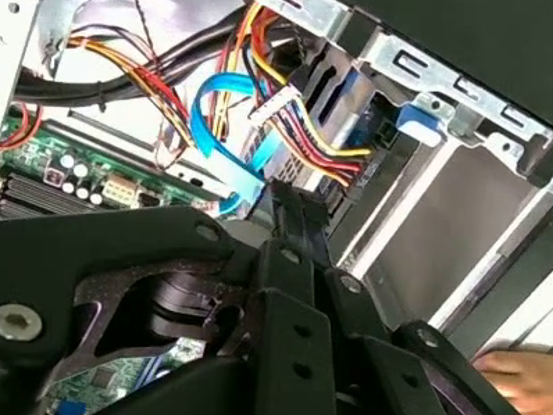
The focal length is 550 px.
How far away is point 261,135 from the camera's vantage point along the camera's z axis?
32.5cm

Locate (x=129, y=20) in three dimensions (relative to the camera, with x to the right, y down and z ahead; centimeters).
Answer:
(-8.6, -10.9, 32.9)

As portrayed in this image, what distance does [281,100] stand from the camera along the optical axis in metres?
0.195

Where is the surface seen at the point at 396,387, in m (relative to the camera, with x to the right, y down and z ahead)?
(0.020, 0.030, 0.088)

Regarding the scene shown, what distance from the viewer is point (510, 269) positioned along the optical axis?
0.233 m

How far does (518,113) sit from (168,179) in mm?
236

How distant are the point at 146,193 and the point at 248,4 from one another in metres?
0.147

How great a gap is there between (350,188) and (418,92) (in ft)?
0.146

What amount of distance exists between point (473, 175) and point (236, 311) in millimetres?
223

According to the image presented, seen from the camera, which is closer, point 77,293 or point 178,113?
point 77,293

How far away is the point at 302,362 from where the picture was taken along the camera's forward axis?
82 mm

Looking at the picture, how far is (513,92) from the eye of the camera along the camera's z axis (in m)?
0.196

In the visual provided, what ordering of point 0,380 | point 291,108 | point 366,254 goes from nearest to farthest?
point 0,380, point 291,108, point 366,254

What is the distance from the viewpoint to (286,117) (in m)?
0.202

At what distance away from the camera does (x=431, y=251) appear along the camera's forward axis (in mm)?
311

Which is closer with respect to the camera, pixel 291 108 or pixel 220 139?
pixel 291 108

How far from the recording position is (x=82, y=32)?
0.313 m

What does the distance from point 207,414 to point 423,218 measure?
0.279 metres

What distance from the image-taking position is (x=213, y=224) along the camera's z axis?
4.52 inches

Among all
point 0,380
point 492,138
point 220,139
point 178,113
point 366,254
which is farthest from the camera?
point 220,139

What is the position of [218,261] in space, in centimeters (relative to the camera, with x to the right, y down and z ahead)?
(-1.2, 1.1, 10.9)

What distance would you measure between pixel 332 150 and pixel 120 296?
0.132 m
